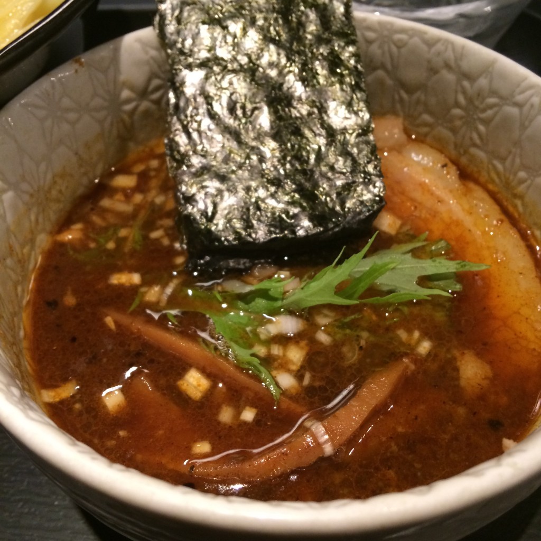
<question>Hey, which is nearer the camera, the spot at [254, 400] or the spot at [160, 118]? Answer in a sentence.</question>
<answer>In the comparison between the spot at [254, 400] and the spot at [160, 118], the closer to the camera is the spot at [254, 400].</answer>
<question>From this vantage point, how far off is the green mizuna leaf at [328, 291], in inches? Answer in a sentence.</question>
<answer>The distance between the lens and the green mizuna leaf at [328, 291] is 7.6 in.</answer>
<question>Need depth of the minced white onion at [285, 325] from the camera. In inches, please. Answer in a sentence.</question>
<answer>The minced white onion at [285, 325] has a depth from the camera of 7.7 in.</answer>
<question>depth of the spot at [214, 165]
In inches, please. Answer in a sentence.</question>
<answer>The spot at [214, 165] appears at a camera distance of 8.0 in.</answer>
